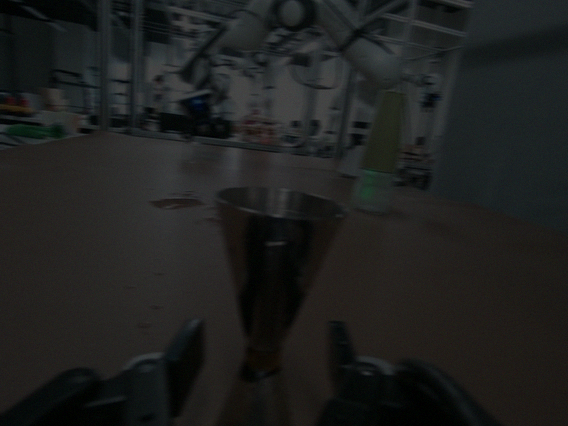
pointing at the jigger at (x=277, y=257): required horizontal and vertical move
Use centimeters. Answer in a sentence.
The offset is 0.7 centimetres right and 5.1 centimetres up.

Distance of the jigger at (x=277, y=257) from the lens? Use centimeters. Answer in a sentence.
Its depth is about 12.5 centimetres.

